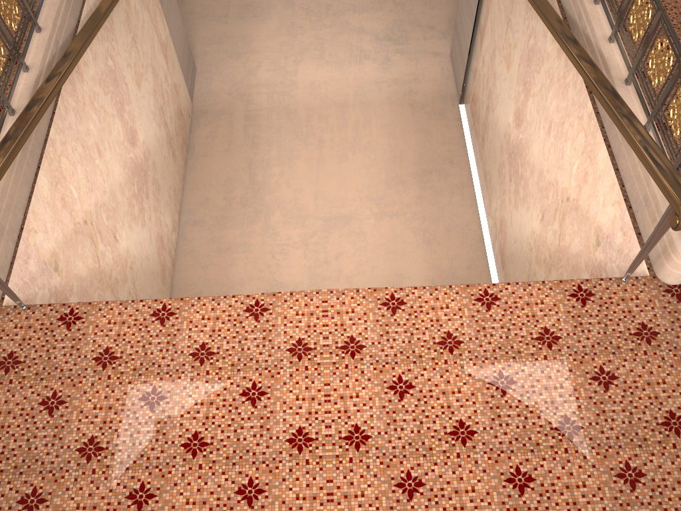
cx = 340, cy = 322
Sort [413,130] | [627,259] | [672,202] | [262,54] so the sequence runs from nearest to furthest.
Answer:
[672,202]
[627,259]
[413,130]
[262,54]

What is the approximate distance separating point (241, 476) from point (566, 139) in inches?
146

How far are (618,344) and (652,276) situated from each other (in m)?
0.55

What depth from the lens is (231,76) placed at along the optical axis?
8.94m

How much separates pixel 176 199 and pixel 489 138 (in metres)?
4.02

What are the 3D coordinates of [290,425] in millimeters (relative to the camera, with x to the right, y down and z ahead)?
(-274, 560, 3196)

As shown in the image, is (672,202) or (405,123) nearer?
(672,202)

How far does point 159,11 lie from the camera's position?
23.6 feet

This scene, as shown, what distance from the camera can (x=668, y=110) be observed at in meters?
4.22

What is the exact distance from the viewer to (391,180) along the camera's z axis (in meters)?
7.87

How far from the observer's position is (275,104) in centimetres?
863

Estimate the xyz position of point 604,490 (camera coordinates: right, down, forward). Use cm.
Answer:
(134, 85, 299)

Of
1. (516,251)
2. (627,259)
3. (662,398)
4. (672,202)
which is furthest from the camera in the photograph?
(516,251)

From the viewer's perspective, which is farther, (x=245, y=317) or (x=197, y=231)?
(x=197, y=231)

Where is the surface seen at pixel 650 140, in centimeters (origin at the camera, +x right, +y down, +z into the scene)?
(172, -101, 325)

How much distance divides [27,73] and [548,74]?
4.19 m

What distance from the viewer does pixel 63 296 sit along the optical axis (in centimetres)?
440

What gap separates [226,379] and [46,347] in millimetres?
1114

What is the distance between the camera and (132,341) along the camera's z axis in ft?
11.4

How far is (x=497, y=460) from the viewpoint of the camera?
121 inches

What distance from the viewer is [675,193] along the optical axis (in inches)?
114

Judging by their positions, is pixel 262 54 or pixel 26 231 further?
pixel 262 54

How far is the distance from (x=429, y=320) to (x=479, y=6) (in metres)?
5.68
